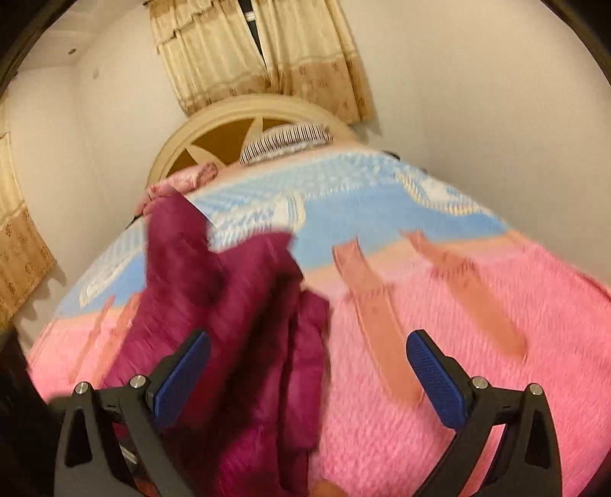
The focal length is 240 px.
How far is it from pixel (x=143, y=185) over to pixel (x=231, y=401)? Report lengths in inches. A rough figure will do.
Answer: Roughly 91 inches in a straight line.
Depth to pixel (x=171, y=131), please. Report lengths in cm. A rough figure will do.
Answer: Somewhere near 150 centimetres.
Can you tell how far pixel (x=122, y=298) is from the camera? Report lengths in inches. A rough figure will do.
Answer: The camera is 17 inches from pixel (x=122, y=298).
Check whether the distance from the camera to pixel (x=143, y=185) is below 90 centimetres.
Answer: no
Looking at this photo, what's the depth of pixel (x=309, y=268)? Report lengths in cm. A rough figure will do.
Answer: About 36 centimetres.
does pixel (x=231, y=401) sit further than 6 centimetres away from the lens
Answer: yes
